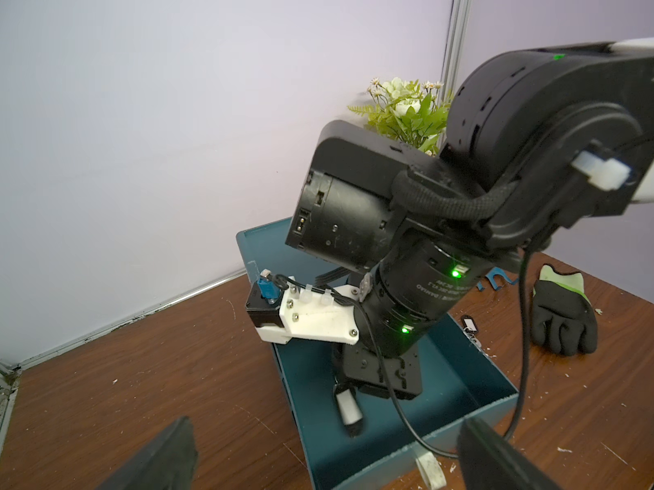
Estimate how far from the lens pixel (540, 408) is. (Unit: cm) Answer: 39.7 centimetres
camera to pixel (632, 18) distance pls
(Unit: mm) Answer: 496 millimetres
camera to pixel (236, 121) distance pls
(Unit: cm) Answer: 56.8 centimetres
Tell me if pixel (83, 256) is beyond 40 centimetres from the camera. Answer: yes
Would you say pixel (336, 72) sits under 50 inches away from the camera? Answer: yes
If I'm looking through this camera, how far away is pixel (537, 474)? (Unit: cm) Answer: 6.2 centimetres
